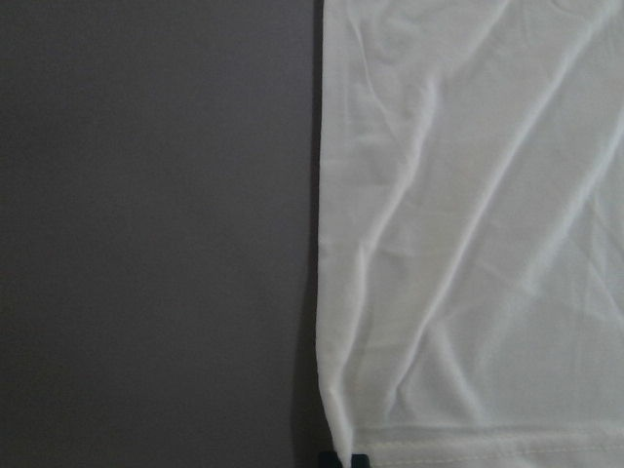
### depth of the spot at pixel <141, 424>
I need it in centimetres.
~14.3 centimetres

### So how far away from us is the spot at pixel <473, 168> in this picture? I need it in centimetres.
~18.2 centimetres

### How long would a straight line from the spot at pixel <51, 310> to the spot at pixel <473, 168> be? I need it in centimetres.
~16.0 centimetres

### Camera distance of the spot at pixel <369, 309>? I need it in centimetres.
~16.5 centimetres

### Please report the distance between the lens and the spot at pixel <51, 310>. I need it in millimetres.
~142 millimetres

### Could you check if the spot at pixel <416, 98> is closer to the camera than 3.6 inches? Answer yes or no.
No

